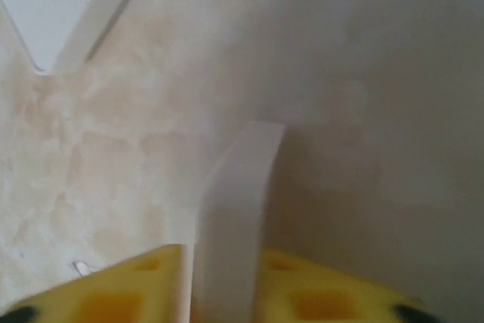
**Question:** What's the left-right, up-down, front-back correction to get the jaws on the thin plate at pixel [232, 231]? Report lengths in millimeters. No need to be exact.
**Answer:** 2 millimetres to the right, 25 millimetres up and 16 millimetres back

